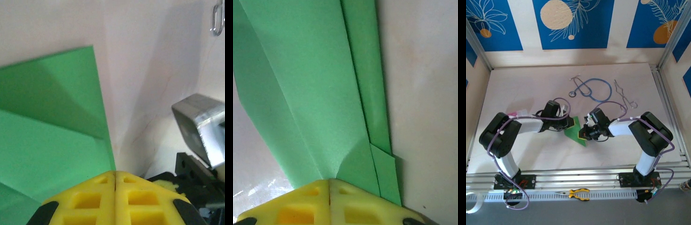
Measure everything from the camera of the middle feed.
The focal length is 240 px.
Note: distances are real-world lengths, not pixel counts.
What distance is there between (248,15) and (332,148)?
2.65 inches

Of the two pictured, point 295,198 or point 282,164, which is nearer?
point 295,198

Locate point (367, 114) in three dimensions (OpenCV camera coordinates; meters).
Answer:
(0.006, 0.000, 0.070)

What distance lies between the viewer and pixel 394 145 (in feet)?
0.223

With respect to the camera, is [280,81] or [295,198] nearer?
[295,198]

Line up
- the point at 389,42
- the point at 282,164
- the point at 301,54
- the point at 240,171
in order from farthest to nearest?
the point at 240,171, the point at 282,164, the point at 301,54, the point at 389,42

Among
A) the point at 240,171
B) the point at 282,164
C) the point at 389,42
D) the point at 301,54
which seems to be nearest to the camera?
the point at 389,42

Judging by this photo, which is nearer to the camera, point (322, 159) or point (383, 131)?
point (383, 131)

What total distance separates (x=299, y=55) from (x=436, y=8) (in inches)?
1.89

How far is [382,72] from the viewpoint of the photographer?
0.064 m

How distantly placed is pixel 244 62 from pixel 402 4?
0.089 metres

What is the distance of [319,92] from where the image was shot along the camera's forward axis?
8.2 centimetres

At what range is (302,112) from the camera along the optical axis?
0.092m

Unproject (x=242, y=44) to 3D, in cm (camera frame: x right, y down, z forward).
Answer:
(-5.0, -3.3, 11.1)

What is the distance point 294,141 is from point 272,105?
0.067 ft

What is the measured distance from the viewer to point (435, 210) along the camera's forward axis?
65 mm

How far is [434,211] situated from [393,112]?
29 mm

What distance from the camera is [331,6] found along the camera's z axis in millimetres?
66

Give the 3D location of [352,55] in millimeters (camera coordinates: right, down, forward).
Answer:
(2, -16, 68)

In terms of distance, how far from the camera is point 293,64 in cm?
8.7

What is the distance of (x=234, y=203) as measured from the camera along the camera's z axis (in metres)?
0.214

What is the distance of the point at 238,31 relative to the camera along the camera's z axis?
11.0cm

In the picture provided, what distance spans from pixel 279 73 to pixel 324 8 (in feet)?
0.122
